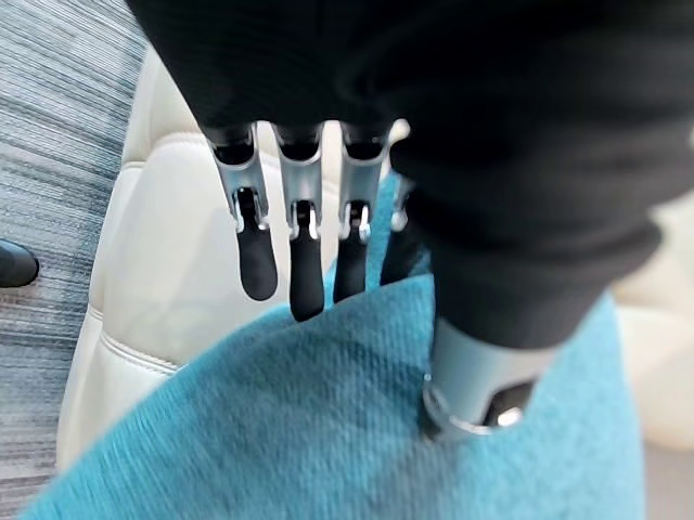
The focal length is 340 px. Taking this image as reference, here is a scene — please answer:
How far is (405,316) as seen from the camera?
0.107m

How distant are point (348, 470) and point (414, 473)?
0.017 m

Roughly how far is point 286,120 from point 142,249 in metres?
0.262

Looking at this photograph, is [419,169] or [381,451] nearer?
[419,169]

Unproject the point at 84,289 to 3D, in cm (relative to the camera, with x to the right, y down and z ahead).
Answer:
(-41.9, 1.5, 53.0)

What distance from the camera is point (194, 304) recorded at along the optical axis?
10.72 inches

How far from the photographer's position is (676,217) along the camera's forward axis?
52.2 cm

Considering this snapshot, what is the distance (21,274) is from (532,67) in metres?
0.644

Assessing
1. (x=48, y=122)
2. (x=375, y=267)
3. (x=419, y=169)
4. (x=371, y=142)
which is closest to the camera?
(x=419, y=169)

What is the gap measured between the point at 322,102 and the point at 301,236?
0.071m

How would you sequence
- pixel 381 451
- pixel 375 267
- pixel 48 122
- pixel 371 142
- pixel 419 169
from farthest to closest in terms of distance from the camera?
pixel 48 122 → pixel 375 267 → pixel 371 142 → pixel 381 451 → pixel 419 169

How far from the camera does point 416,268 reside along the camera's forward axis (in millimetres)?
123

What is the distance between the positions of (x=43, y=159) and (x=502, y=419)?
653 millimetres

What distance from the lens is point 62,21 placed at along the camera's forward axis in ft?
1.542

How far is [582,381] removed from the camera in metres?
0.109

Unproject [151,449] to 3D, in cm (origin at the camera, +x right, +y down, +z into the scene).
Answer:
(-4.8, 4.1, 8.2)

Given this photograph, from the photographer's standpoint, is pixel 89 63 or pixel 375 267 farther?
pixel 89 63

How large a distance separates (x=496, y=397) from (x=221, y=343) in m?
0.084

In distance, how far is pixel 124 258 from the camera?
300mm

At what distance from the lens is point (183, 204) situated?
0.272 metres

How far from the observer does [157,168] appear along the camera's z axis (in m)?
0.286

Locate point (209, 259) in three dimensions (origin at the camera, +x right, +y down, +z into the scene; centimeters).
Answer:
(-11.5, -1.6, 27.2)

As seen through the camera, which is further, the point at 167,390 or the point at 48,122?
the point at 48,122
